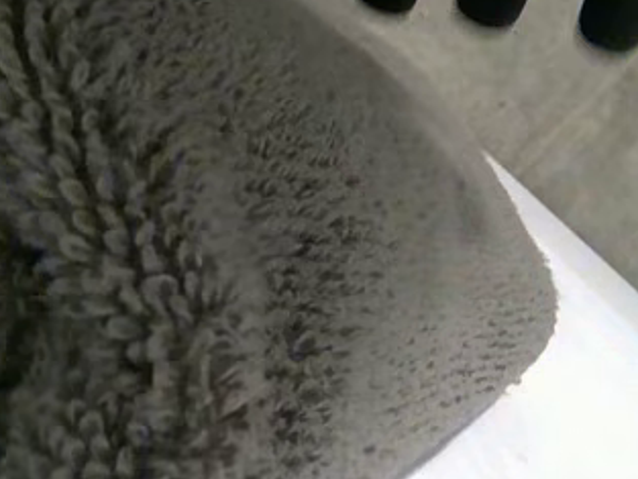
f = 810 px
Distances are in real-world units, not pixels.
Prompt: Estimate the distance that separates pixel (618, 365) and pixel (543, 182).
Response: approx. 0.315 m

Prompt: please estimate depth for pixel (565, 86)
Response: approx. 0.666 m

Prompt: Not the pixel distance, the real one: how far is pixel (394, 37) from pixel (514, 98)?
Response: approx. 0.125 m

